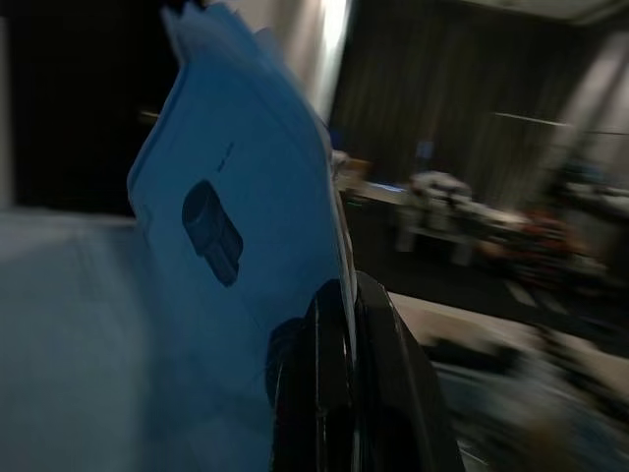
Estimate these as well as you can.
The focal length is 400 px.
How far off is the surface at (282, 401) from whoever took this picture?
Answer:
About 6.9 centimeters.
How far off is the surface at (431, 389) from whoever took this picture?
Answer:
About 7.0 centimeters.
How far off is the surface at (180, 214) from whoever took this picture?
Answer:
About 17.2 centimeters.
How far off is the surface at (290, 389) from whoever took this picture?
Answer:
About 6.9 centimeters.
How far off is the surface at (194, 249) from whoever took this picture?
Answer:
About 16.4 centimeters.
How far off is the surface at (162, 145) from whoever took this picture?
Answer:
About 18.0 centimeters.
